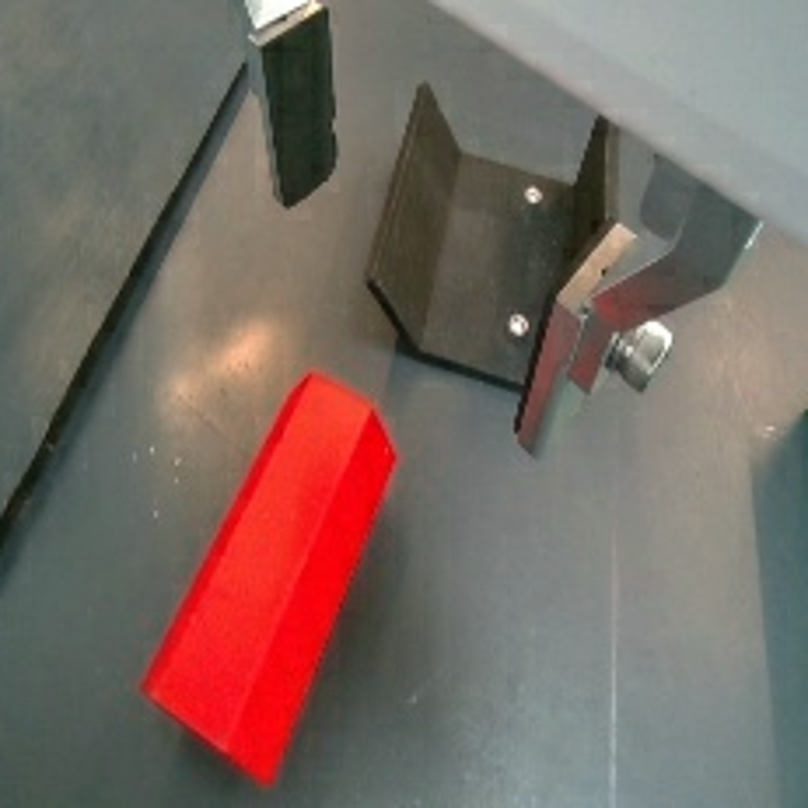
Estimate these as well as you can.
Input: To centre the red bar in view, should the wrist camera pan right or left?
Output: left
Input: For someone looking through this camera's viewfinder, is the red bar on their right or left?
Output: left
